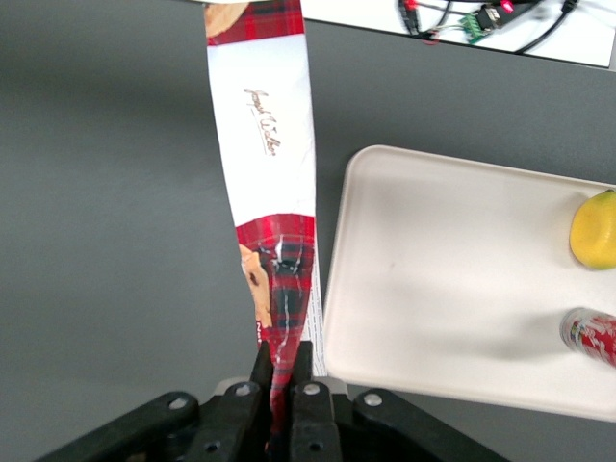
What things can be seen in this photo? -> A tartan-patterned package, a cream tray, a lemon, a red and silver can, cables and electronics, a black gripper
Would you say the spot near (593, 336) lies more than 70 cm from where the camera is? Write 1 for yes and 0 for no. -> 0
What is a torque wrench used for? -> Tightening bolts to a set torque
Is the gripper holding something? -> Yes, it is.
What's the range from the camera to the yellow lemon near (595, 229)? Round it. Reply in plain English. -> Depth: 40 cm.
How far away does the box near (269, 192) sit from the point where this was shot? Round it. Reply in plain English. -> Its depth is about 13 cm.
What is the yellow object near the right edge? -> It is a lemon.
